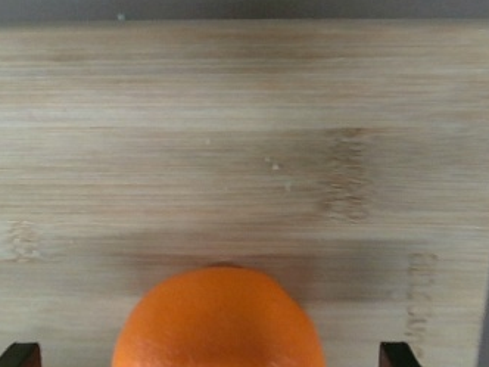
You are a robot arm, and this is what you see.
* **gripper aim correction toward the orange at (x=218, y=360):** right: 0.1 centimetres; down: 0.8 centimetres
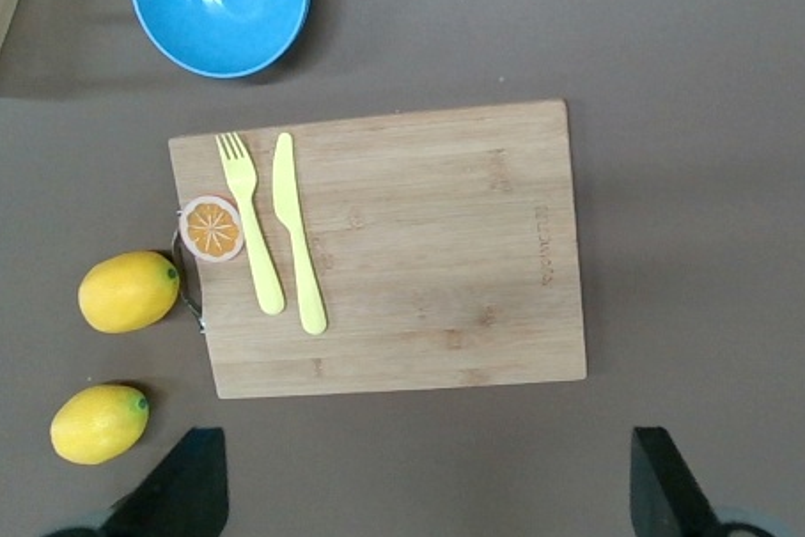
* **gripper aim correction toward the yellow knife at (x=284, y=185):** left: 14.8 centimetres; up: 2.5 centimetres
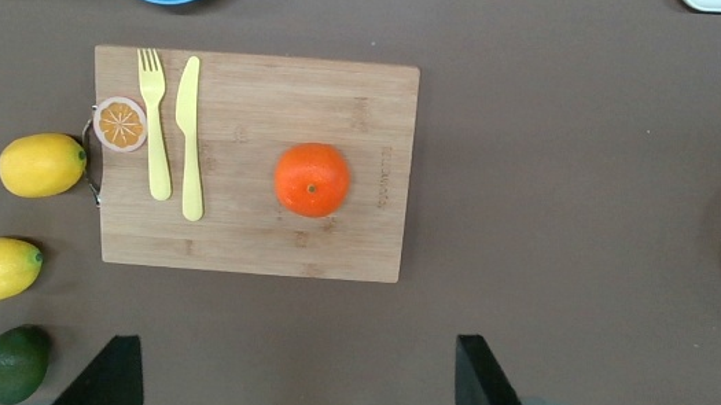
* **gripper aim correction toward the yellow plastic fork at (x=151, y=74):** left: 17.5 centimetres; up: 10.1 centimetres
